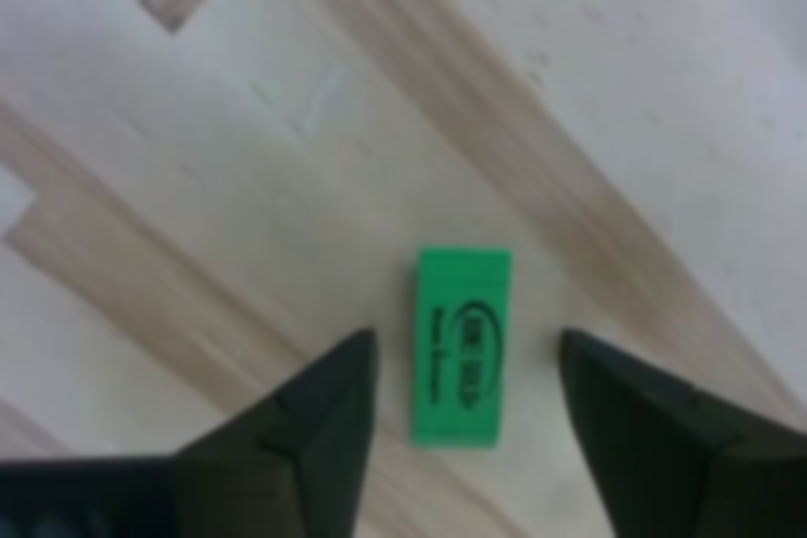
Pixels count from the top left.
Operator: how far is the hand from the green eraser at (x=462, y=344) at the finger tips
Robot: ~0.7 cm
